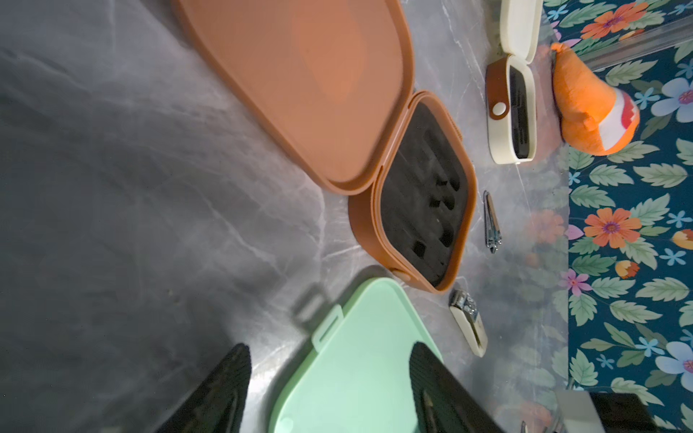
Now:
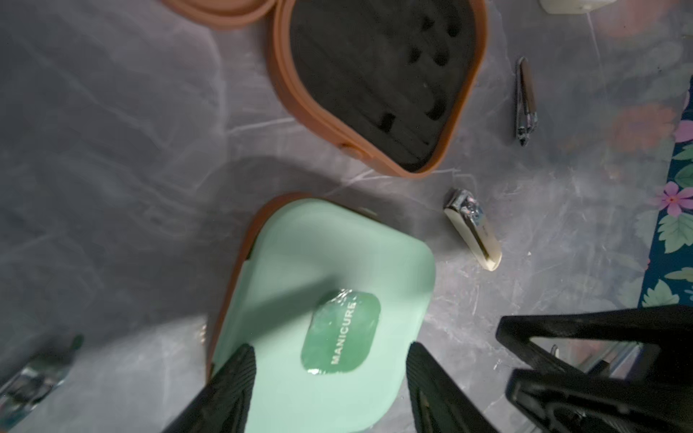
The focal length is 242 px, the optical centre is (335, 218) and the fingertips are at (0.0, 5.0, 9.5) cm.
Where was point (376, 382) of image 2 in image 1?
out of view
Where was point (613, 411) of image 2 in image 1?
out of view
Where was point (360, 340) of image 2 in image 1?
out of view
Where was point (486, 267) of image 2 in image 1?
[477, 353]
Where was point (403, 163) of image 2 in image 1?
[431, 281]
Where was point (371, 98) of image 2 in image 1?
[412, 233]
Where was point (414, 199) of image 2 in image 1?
[432, 301]
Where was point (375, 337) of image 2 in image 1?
out of view
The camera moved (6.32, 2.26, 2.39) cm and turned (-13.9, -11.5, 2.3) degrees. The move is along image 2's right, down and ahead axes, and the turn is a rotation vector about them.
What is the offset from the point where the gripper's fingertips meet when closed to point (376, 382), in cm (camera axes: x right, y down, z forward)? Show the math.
In image 1: out of view, so can't triangulate
Depth by eye ≈ 13.5 cm
Right of the camera ≈ 2.3 cm
Down from the camera ≈ 8.6 cm
From the fingertips = (right, down, depth) − fingertips = (2.3, 8.6, 13.5) − (0.0, 5.0, 9.5) = (2.3, 3.6, 4.0) cm
Would the fingertips close on that exact spot? no
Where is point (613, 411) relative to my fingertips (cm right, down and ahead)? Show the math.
In image 1: out of view, so can't triangulate
Depth by eye ≈ 8.1 cm
Right of the camera ≈ 9.3 cm
Down from the camera ≈ 6.0 cm
From the fingertips = (right, down, depth) − fingertips = (9.3, 6.0, 8.1) − (0.0, 5.0, 9.5) = (9.3, 1.0, -1.4) cm
Would the fingertips close on that exact spot? no
